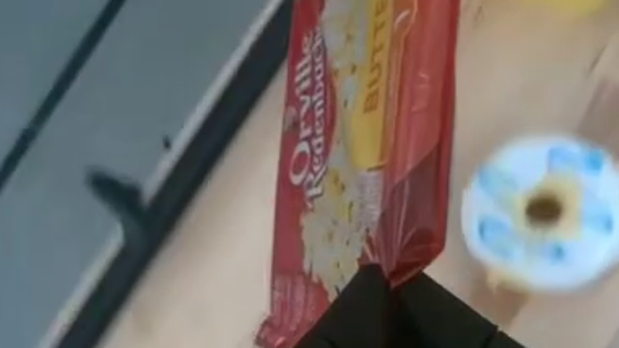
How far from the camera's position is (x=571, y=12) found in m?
0.319

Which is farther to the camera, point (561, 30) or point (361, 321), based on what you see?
point (561, 30)

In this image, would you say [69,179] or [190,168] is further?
[69,179]

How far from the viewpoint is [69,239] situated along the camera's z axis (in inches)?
53.37

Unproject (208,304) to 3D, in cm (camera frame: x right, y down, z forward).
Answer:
(-7.0, 9.2, 37.0)

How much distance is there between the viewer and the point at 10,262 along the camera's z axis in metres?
1.427

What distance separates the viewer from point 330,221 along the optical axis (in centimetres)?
13.1

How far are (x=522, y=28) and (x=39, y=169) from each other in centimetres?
143.9

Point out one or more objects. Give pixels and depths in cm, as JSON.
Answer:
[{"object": "red popcorn bag", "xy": [372, 90], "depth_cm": 11.3}]

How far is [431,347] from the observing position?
7.1 centimetres

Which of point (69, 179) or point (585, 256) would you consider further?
point (69, 179)

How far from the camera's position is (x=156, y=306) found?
0.388 m

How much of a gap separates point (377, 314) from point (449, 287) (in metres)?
0.239

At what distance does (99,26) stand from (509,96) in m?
1.458

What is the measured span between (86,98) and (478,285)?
4.571 ft

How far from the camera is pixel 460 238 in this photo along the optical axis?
1.013 ft

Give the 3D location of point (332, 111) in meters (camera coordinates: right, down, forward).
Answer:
(0.006, -0.016, 0.134)

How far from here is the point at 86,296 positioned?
1.306 feet
